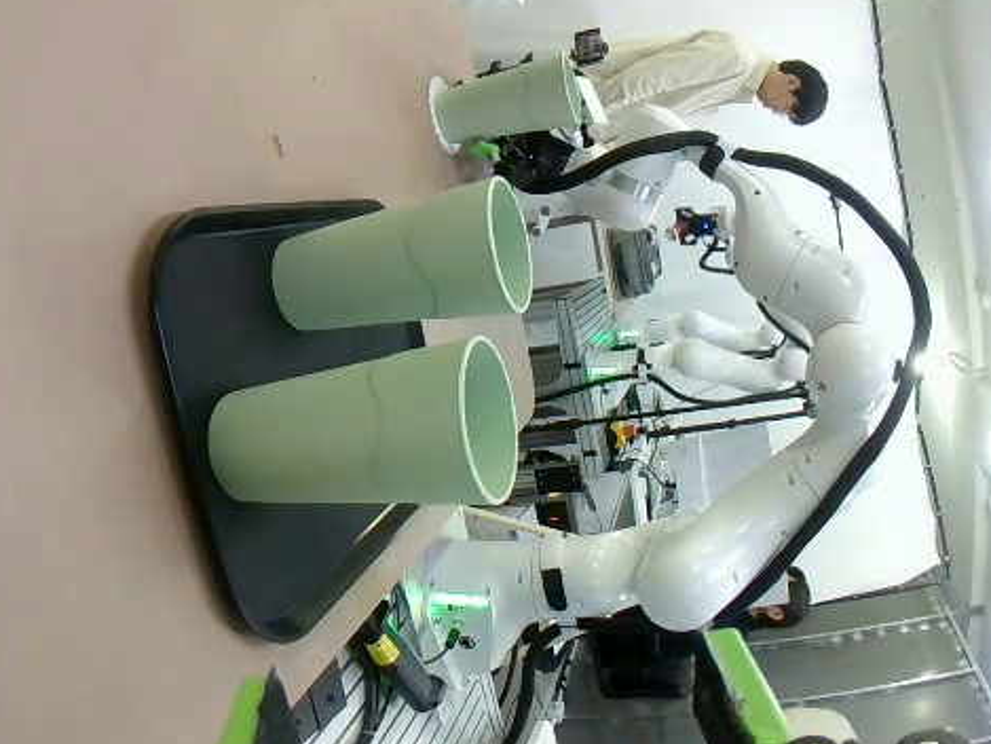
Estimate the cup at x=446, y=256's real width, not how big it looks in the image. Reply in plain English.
The cup at x=446, y=256 is roughly 0.067 meters across.
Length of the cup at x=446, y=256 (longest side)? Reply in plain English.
Along its longest axis, the cup at x=446, y=256 measures 0.168 meters.
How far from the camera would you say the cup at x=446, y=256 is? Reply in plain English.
The depth of the cup at x=446, y=256 is 0.423 meters.
